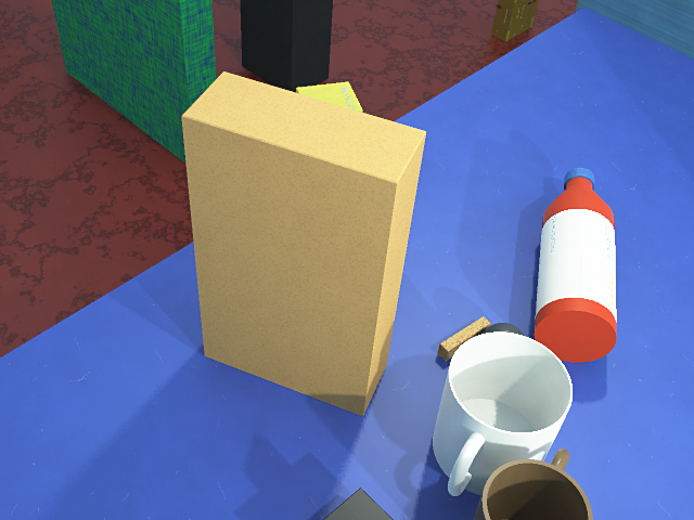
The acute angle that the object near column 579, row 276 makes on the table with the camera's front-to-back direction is 8 degrees.
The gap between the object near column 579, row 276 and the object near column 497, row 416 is 6.3 cm.
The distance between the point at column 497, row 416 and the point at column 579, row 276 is 14.0 cm.
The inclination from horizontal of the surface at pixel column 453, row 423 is 90 degrees.
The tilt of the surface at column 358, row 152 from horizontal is 0 degrees.
